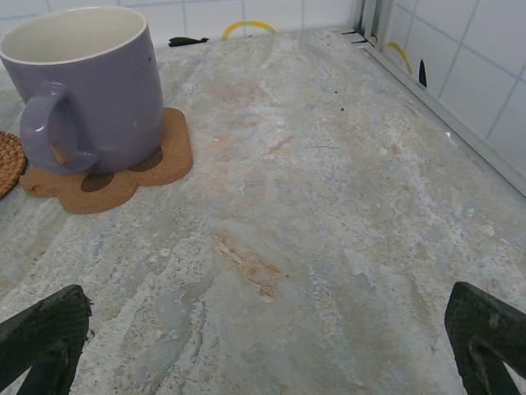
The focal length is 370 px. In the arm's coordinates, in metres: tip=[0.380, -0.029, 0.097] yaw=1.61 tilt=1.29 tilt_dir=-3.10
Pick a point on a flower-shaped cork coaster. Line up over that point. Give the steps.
Flower-shaped cork coaster: at (83, 193)
Where the gripper would land: below the image
Offset right in the image: about -0.121 m
Offset up in the image: about 0.121 m
Image right, in the arm's axes = (cos(yaw), sin(yaw)) = (cos(1.61), sin(1.61)) = (-0.039, 0.999)
Image up, in the arm's axes = (-sin(yaw), cos(yaw)) = (-0.999, -0.039)
Move = offset right * image right + offset up * image up = -0.121 * (-0.039, 0.999) + 0.121 * (-0.999, -0.039) = (-0.116, -0.126) m
Goal = tip + move = (0.380, -0.029) + (-0.116, -0.126) = (0.264, -0.155) m
Distance to move = sqrt((-0.116)^2 + (-0.126)^2) = 0.171 m
Lined up before moving (within 0.02 m)? 0.171 >= 0.02, so no
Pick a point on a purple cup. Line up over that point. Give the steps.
Purple cup: at (82, 68)
Where the gripper would land: below the image
Offset right in the image: about -0.098 m
Offset up in the image: about 0.133 m
Image right, in the arm's axes = (cos(yaw), sin(yaw)) = (cos(1.61), sin(1.61)) = (-0.039, 0.999)
Image up, in the arm's axes = (-sin(yaw), cos(yaw)) = (-0.999, -0.039)
Move = offset right * image right + offset up * image up = -0.098 * (-0.039, 0.999) + 0.133 * (-0.999, -0.039) = (-0.129, -0.103) m
Goal = tip + move = (0.380, -0.029) + (-0.129, -0.103) = (0.251, -0.132) m
Distance to move = sqrt((-0.129)^2 + (-0.103)^2) = 0.165 m
Lined up before moving (within 0.02 m)? 0.165 >= 0.02, so no
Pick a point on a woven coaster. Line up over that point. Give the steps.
Woven coaster: at (0, 160)
Where the gripper would land: below the image
Offset right in the image: about -0.197 m
Offset up in the image: about 0.156 m
Image right, in the arm's axes = (cos(yaw), sin(yaw)) = (cos(1.61), sin(1.61)) = (-0.039, 0.999)
Image up, in the arm's axes = (-sin(yaw), cos(yaw)) = (-0.999, -0.039)
Move = offset right * image right + offset up * image up = -0.197 * (-0.039, 0.999) + 0.156 * (-0.999, -0.039) = (-0.148, -0.203) m
Goal = tip + move = (0.380, -0.029) + (-0.148, -0.203) = (0.232, -0.232) m
Distance to move = sqrt((-0.148)^2 + (-0.203)^2) = 0.251 m
Lined up before moving (within 0.02 m)? 0.251 >= 0.02, so no
